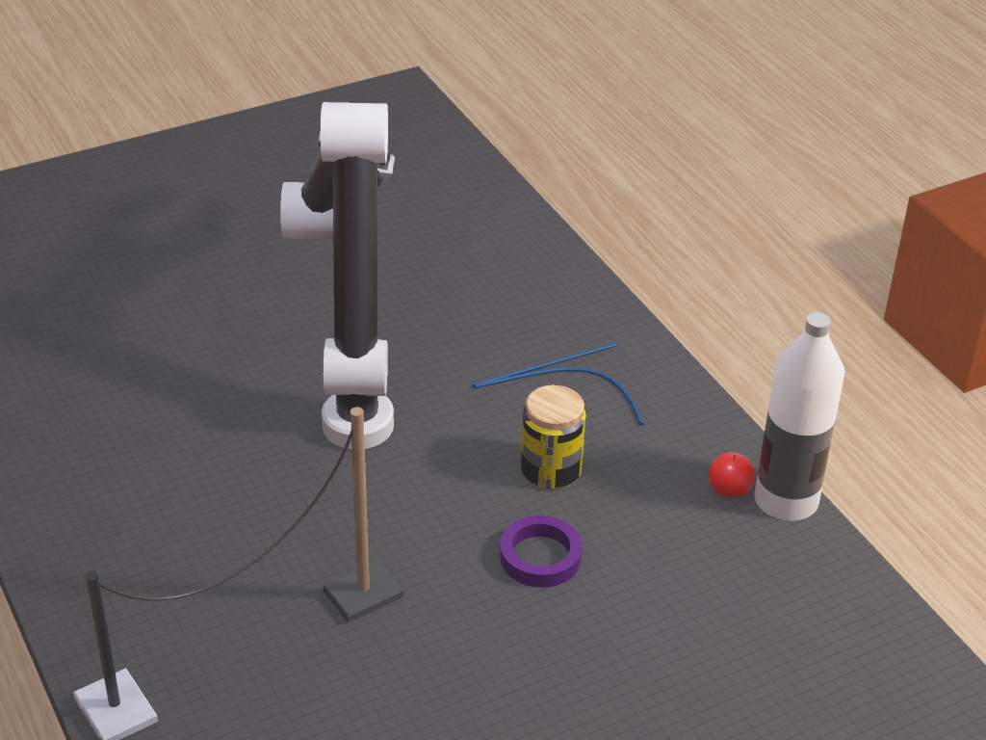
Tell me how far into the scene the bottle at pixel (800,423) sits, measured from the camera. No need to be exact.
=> 2.3 meters
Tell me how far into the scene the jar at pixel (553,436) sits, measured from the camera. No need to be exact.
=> 2.4 meters
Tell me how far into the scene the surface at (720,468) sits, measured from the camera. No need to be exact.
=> 2.4 meters
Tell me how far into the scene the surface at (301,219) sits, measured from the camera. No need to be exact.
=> 2.4 meters
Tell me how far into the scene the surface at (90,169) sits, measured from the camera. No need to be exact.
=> 3.0 meters
